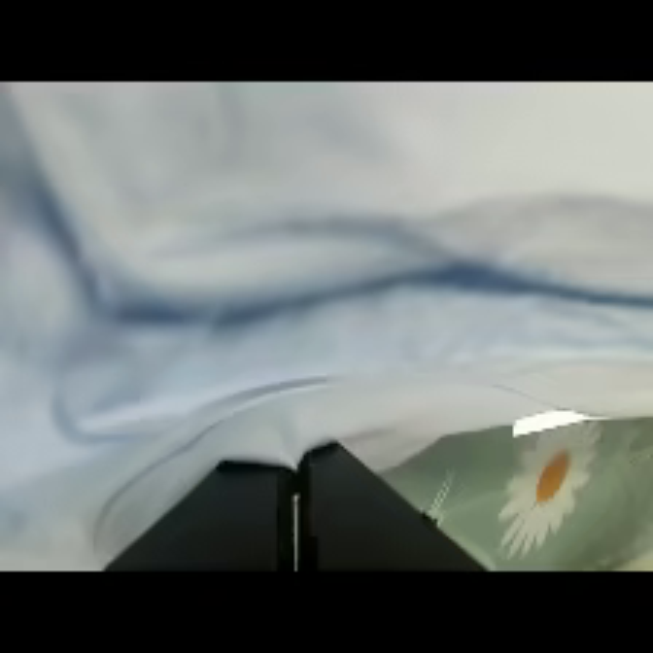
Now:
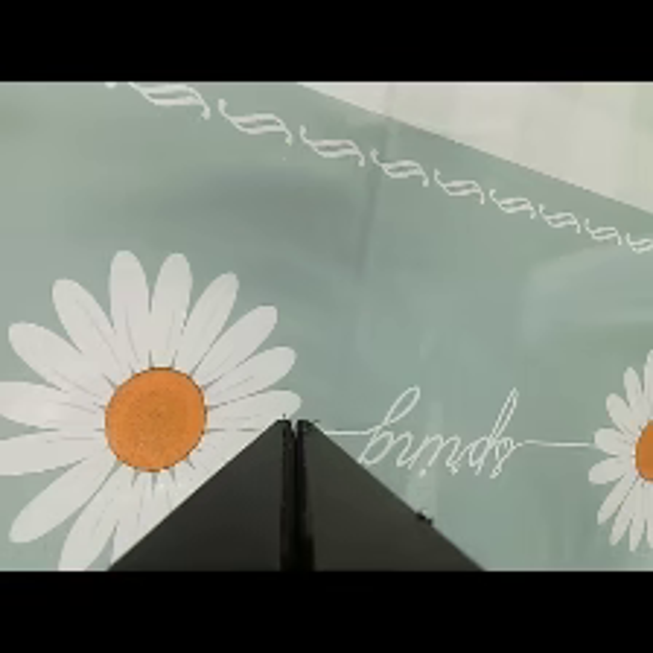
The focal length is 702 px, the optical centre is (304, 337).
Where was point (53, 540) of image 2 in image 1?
out of view
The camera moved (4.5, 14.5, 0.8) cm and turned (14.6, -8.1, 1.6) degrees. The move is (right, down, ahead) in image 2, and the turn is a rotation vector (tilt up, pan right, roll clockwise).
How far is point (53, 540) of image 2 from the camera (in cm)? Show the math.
Same point in image 1: out of view, so can't triangulate
Depth by eye ~ 23.8 cm
